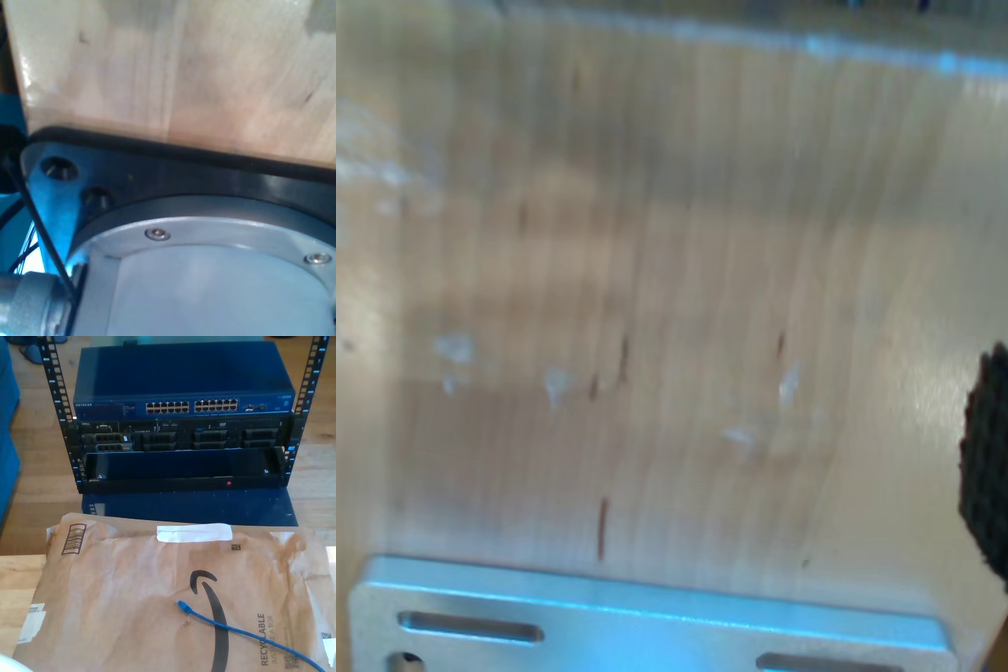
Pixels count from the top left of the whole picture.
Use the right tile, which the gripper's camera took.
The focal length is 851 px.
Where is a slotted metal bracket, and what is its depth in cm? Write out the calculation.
Position in the image: (646, 617)
Edge pixels: (350, 613), (912, 613)
Size in the image = 912 - 350 = 562 px
Real size ≈ 12.4 cm
Depth = focal length · real size / size in the image = 851 · 12.4 / 562 = 18.8 cm
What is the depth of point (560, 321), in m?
0.160
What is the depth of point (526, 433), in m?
0.173
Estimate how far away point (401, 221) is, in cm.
15.2
